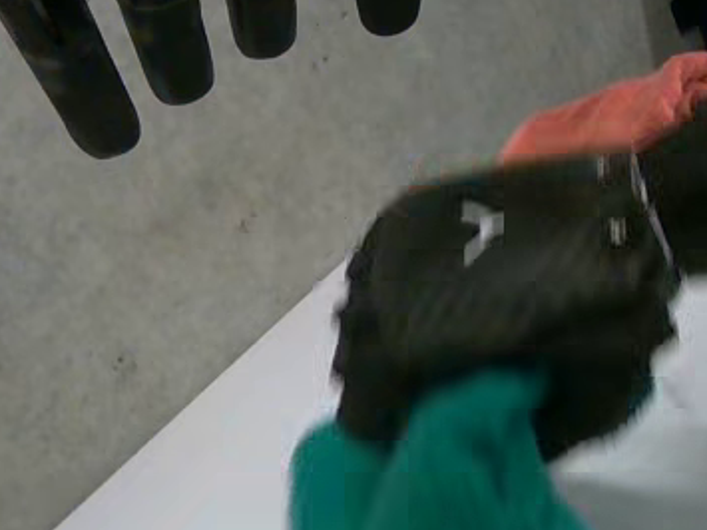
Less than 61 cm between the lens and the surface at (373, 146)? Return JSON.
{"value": false}
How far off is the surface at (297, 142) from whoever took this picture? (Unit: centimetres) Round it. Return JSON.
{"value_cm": 93}
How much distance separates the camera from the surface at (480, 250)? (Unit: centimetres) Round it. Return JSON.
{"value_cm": 26}
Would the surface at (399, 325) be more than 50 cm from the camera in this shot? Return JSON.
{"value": false}
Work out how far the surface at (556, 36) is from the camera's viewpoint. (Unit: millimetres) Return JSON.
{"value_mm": 1364}
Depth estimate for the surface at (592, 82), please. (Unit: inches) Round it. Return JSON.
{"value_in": 57}
